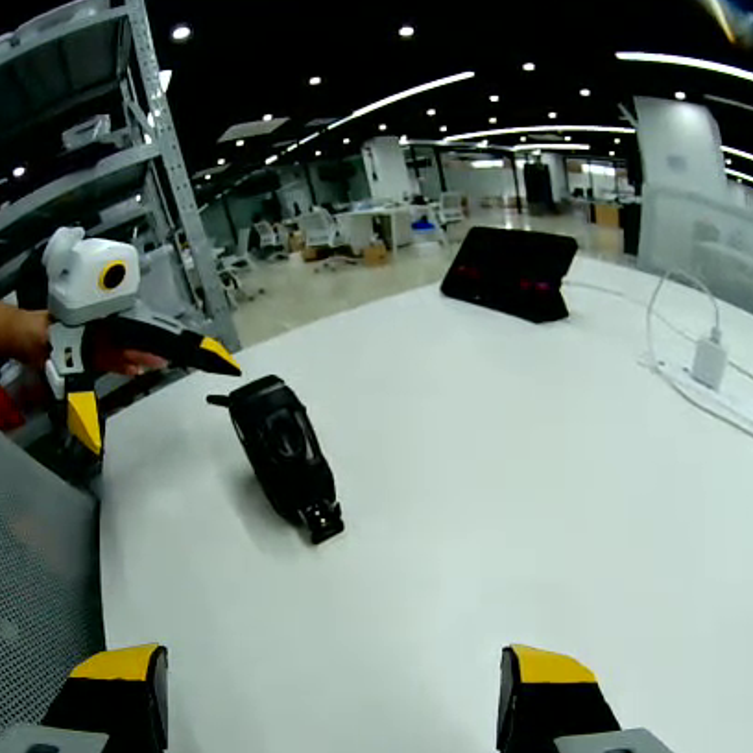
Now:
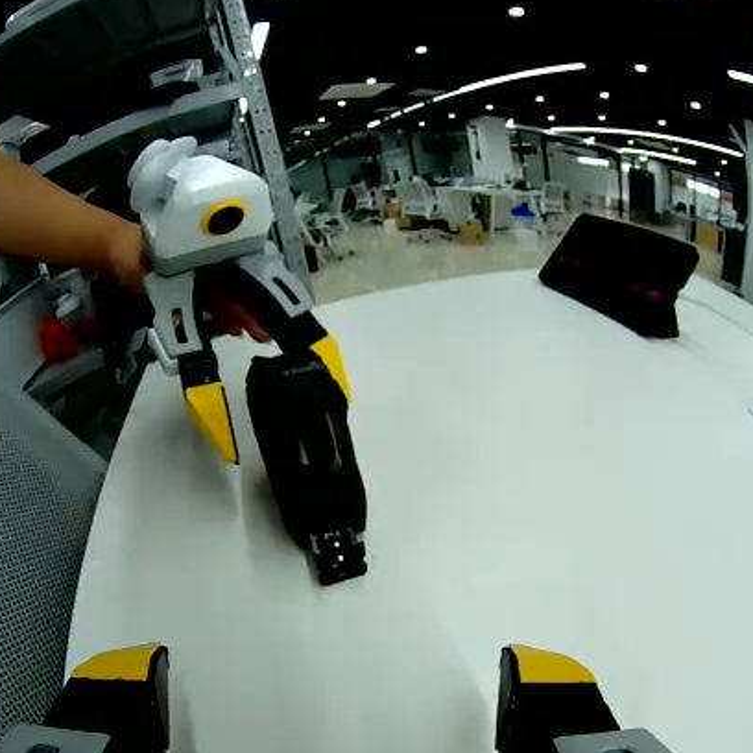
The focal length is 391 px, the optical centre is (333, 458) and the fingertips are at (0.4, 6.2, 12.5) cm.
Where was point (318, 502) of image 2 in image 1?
[297, 486]
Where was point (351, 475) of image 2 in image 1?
[320, 463]
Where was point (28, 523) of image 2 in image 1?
[43, 557]
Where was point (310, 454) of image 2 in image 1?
[292, 446]
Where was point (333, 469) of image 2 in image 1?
[307, 458]
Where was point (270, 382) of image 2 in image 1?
[247, 404]
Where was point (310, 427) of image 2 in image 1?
[288, 427]
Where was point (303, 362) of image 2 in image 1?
[269, 384]
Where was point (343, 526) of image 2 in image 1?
[319, 499]
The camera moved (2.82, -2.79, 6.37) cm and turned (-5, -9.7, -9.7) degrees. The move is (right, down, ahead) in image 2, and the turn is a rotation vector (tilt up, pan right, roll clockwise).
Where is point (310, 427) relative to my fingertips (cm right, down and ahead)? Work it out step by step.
Match in image 1: (288, 427)
Lens distortion: small
Corrected for the turn = (288, 427) rotated by (5, 9.7, 9.7) degrees = (363, 391)
Shift in x = 363 - 310 = 53 px
Pixels from centre = 363 - 333 = 30 px
Depth = (focal length × move right - pixels from centre × move ahead) / shift = (391 × 2.82 - 30 × 6.37) / 53 = (1102.62 - 191.1) / 53 = 911.52 / 53 = 17.2 cm
Right of the camera = (x - centre x) × depth / focal length = (310 - 333) × 17.2 / 391 = -1.0 cm
Down from the camera = (y - centre y) × depth / focal length = (427 - 458) × 17.2 / 391 = -1.4 cm
From the fingertips = (right, down, depth) - fingertips = (-1.0, -1.4, 17.2) - (0.4, 6.2, 12.5) = (-1.4, -7.6, 4.7) cm
If I closed now, would that point be between the fingertips? no
